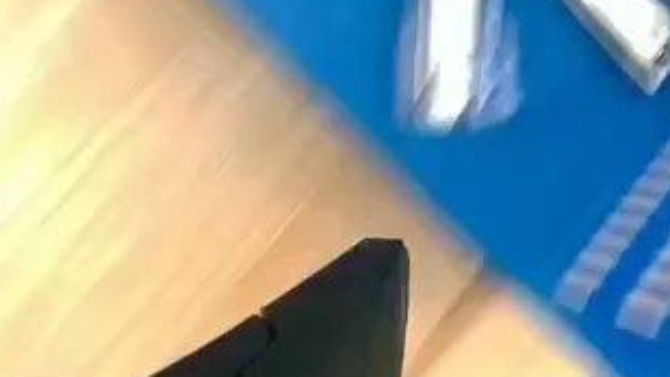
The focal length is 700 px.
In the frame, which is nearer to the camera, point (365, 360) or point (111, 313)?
point (365, 360)

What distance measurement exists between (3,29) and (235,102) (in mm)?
50

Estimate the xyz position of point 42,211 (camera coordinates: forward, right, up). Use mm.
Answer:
(167, -61, -4)

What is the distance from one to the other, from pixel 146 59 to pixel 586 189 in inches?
4.74

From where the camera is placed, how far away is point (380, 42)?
0.18m

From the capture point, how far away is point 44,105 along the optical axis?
16.8cm

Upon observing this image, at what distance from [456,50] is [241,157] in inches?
2.43

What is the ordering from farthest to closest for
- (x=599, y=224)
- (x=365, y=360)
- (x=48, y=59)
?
(x=599, y=224) → (x=48, y=59) → (x=365, y=360)

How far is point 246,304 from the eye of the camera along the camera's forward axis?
17.6cm

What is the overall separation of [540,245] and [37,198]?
122mm

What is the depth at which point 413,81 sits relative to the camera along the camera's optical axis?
0.18 m

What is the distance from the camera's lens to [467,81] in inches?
7.31

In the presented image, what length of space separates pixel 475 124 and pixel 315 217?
49 millimetres

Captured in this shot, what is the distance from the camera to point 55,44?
0.551ft

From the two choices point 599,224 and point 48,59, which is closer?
point 48,59

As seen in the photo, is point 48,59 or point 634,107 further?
point 634,107

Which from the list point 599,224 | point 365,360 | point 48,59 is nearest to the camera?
point 365,360

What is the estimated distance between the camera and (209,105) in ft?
0.57

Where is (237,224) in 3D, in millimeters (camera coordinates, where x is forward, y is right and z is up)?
(175, -22, -8)

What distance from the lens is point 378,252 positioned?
0.315 feet

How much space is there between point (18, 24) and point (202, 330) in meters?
0.08

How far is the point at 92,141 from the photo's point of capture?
0.17 metres

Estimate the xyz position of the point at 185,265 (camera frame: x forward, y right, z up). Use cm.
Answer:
(17.3, -3.3, -1.7)
